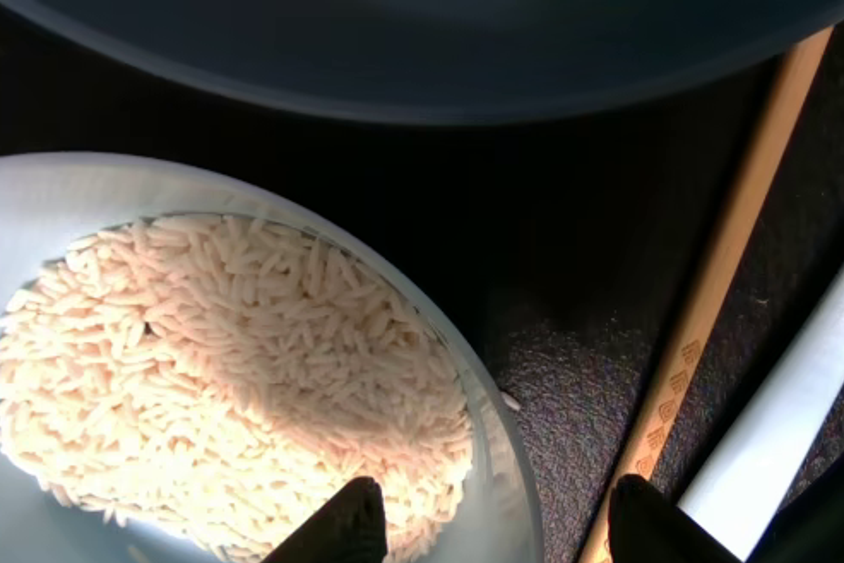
Relative to the rice, is steering to the right a move away from or toward it?
[a] away from [b] toward
-> a
To get the rice closer to the gripper, should someone slide it right or left in the camera image?
[a] right [b] left
-> a
